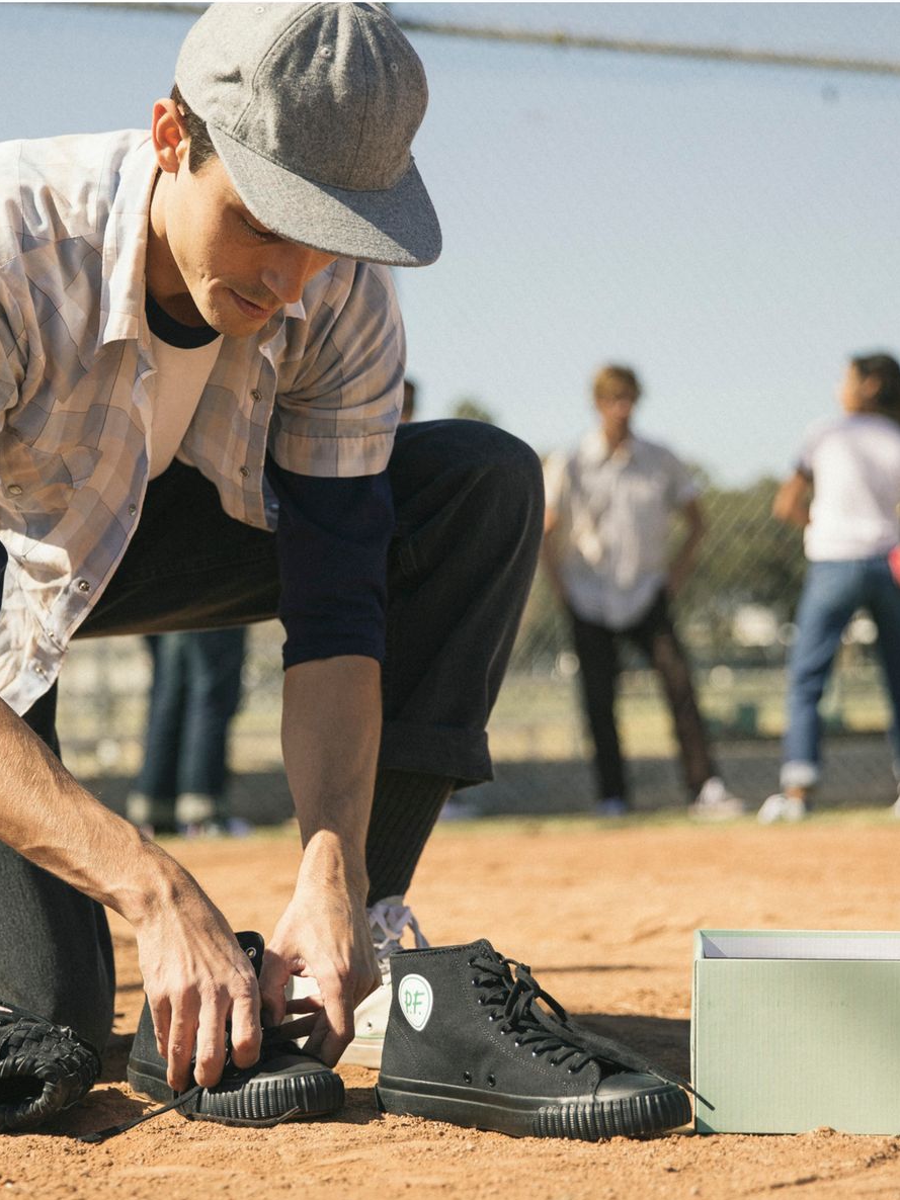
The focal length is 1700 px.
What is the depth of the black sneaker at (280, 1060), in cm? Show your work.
Opposite edges: (259, 933), (84, 1140)
Physical span across the view ≈ 34.0 cm
Span in pixels = √((259 − 84)² + (1140 − 933)²) = 271 px
Distance from the camera = focal length × physical span ÷ span in pixels = 1700 × 34.0 ÷ 271 = 213.3 cm
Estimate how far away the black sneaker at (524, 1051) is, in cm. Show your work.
Opposite edges: (378, 1076), (692, 1109)
Physical span across the view ≈ 39.6 cm
Span in pixels = √((692 − 378)² + (1109 − 1076)²) = 316 px
Distance from the camera = focal length × physical span ÷ span in pixels = 1700 × 39.6 ÷ 316 = 213.0 cm
